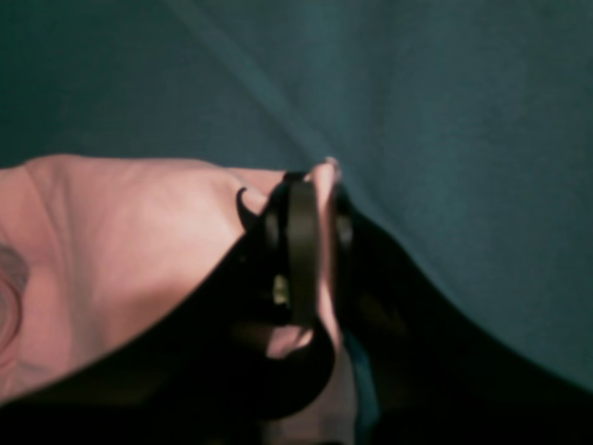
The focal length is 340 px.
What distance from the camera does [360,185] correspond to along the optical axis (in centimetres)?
13.0

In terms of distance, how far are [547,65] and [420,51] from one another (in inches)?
1.66

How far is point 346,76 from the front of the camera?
140 millimetres

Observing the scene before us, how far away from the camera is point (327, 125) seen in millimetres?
143

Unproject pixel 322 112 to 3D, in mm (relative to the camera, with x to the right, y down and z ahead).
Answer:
(12, -47, 145)

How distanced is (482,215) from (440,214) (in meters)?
0.013

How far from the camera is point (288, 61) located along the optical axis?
6.17 inches

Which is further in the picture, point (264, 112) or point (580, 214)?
point (264, 112)

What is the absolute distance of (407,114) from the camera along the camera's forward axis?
4.86 inches

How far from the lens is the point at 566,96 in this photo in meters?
0.096

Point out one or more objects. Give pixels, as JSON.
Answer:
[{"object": "T-shirt", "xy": [107, 246]}]

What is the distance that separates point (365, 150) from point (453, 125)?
33mm

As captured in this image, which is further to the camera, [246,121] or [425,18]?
[246,121]

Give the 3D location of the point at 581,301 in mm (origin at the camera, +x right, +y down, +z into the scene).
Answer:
(80, 22, 89)

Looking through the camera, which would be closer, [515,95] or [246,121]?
[515,95]

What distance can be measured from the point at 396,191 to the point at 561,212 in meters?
0.050

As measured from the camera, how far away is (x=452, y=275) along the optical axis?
10.9 centimetres

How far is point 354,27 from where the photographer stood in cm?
13.9
